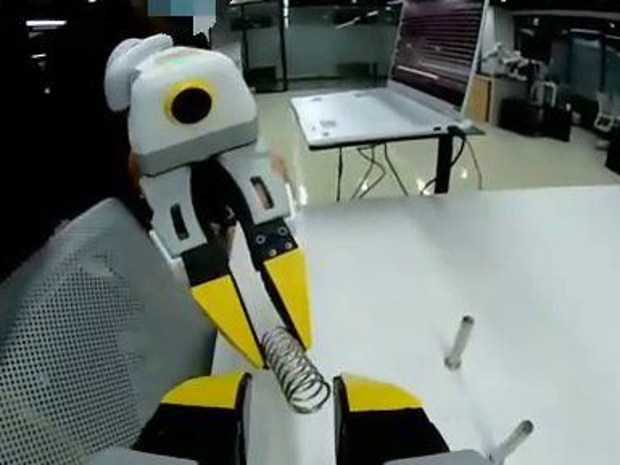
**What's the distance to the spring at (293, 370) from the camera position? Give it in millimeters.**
129

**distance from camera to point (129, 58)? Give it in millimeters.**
155

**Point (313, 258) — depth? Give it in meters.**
0.454

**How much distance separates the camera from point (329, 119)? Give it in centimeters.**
54.7

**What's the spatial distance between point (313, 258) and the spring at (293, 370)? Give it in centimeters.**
32.6

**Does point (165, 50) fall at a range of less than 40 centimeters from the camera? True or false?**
true

